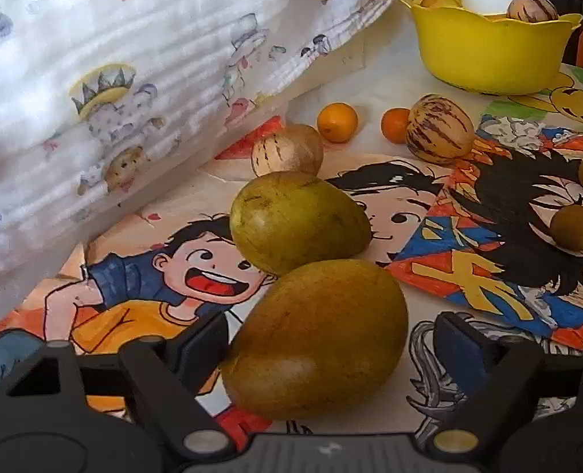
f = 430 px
<question>Guess how far the mango at pixel (x=316, y=339) is from the lens. No need to be exact. Tell me briefly.</question>
<answer>Roughly 128 mm from the viewpoint.</answer>
<question>Guess how far the point at (x=473, y=350) is from the lens. No need to be exact. Tell me briefly.</question>
<answer>Roughly 103 mm from the viewpoint.</answer>
<question>Guess how far the point at (x=532, y=108) is from the lens. No need to be exact. Tell me briefly.</question>
<answer>Roughly 391 mm from the viewpoint.</answer>
